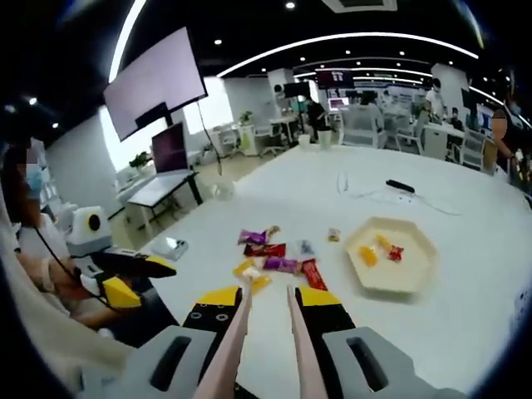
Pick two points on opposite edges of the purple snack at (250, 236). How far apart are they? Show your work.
True size ≈ 7.1 cm
Edges: (239, 236), (267, 237)
Size in pixels = √((267 − 239)² + (237 − 236)²) = 28 px
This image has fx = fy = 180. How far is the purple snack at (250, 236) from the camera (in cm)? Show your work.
Distance = focal length × true size / size in pixels = 180 × 7.1 / 28 = 45.6 cm
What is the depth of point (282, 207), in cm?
54.2
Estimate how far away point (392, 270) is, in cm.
26.0
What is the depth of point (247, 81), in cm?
494.9
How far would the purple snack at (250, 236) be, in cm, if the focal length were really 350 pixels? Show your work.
Distance = focal length × true size / size in pixels = 350 × 7.1 / 28 = 88.8 cm
